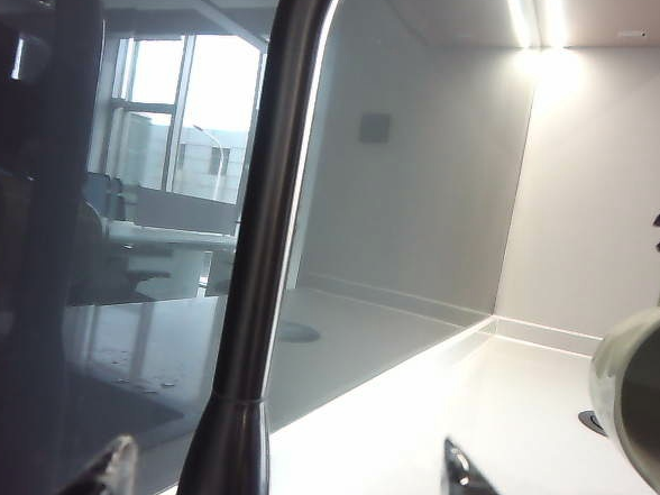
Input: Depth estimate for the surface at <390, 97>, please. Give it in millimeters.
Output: About 549 millimeters
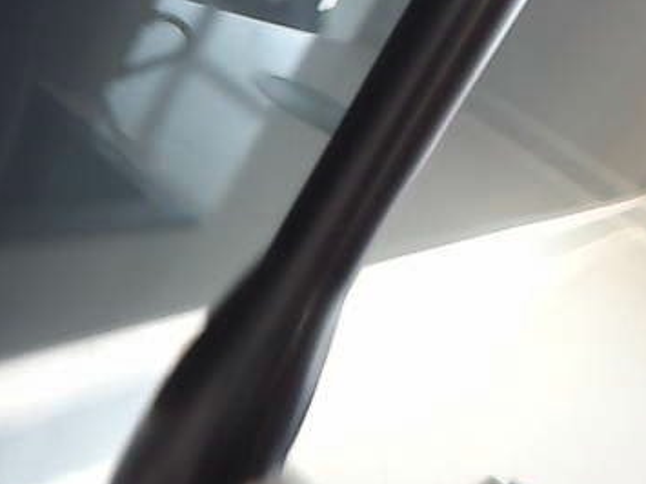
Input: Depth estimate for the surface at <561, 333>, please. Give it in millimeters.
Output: About 743 millimeters
